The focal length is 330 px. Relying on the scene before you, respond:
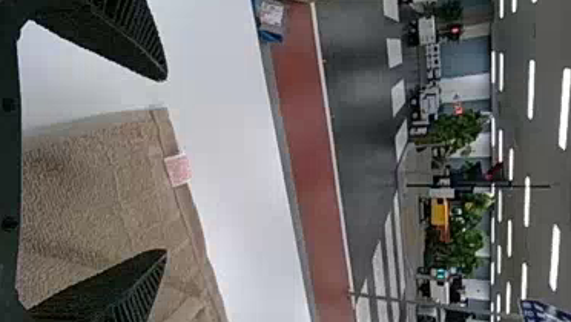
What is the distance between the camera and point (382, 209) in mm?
5205

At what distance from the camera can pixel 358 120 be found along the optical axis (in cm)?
412.3

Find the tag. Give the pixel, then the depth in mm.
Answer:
[178, 169], 289 mm

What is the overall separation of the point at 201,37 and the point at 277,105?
188.7 centimetres

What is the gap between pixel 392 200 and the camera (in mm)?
5954

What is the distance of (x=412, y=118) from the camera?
904.5cm

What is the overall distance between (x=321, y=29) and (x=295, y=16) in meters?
0.58

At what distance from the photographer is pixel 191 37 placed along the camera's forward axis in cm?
33.3

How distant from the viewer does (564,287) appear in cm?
526.5

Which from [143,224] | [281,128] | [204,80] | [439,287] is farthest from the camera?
[439,287]

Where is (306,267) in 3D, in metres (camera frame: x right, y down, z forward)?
(0.161, 0.818, 2.536)

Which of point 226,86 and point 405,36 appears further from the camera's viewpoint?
point 405,36

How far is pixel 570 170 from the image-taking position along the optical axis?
16.182 feet

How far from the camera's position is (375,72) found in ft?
16.60

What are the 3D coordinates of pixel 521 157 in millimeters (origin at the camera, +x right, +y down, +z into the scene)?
(6240, -103, 8478)

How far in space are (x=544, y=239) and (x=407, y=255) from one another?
264.6 centimetres

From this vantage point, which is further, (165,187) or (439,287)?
(439,287)

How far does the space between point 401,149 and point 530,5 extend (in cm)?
428.4
